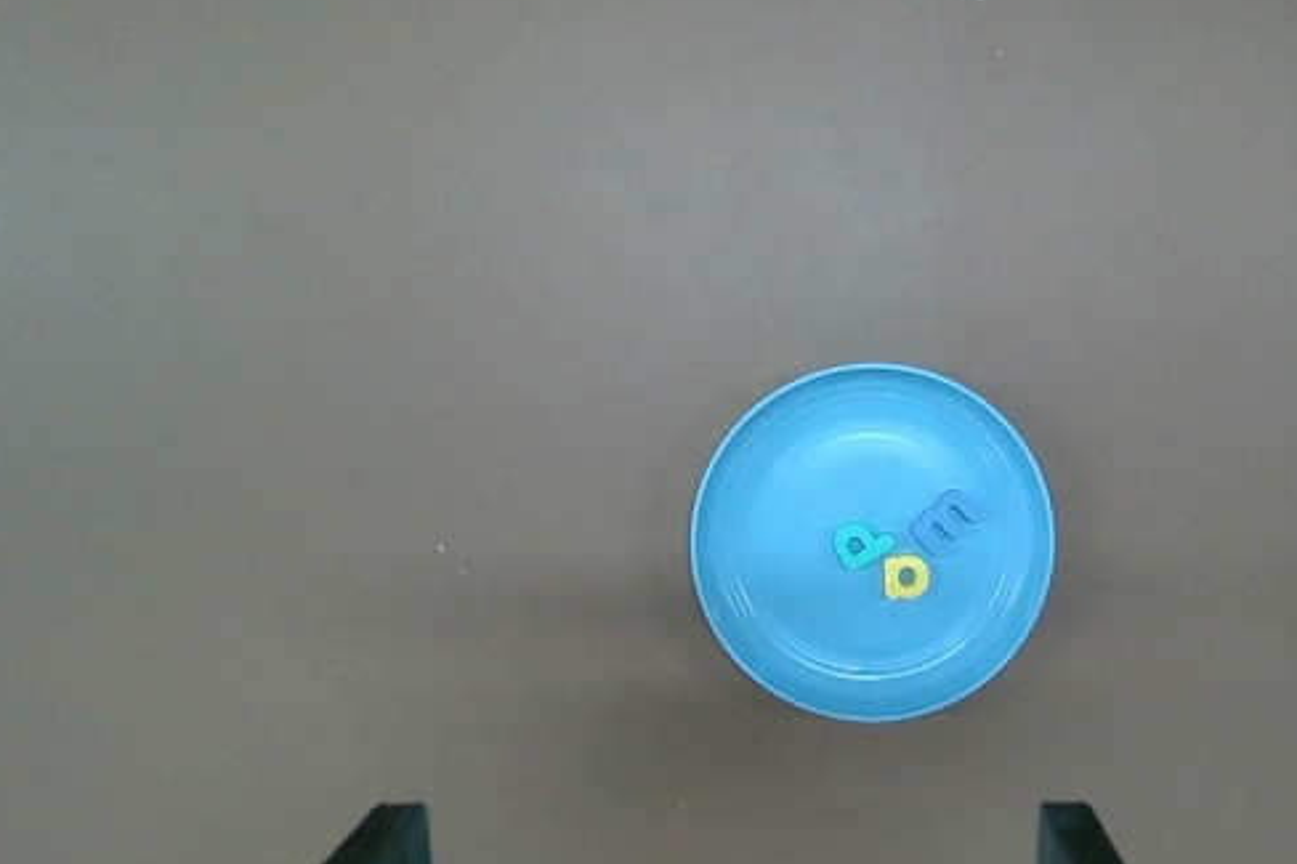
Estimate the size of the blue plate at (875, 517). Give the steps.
True size ~ 19.7 cm
Opposite edges: (692, 542), (1053, 542)
Size in the image = 1053 - 692 = 361 px
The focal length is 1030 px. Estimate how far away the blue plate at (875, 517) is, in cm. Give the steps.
Depth = focal length * true size / size in the image = 1030 * 19.7 / 361 = 56.2 cm
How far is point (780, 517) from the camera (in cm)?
57.5
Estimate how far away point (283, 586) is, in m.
0.58
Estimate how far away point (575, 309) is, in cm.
57.1
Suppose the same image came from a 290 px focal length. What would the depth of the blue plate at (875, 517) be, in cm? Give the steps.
Depth = focal length * true size / size in the image = 290 * 19.7 / 361 = 15.8 cm
